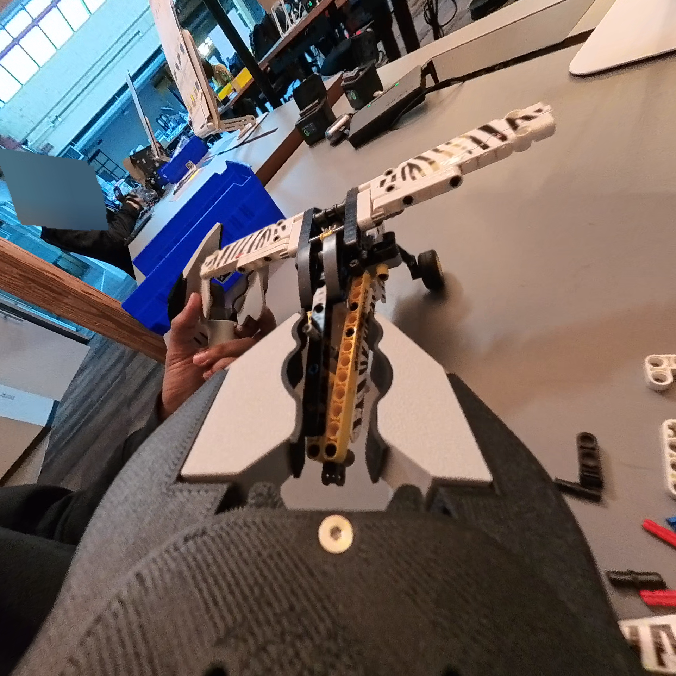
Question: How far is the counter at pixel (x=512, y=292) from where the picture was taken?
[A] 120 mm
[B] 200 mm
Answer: B

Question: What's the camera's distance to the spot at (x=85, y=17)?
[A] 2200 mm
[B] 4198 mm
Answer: B

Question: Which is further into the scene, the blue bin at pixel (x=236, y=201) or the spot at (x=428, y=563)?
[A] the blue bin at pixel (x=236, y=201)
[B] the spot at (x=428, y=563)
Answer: A

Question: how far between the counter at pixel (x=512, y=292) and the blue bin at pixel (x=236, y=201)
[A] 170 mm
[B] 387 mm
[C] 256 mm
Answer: B

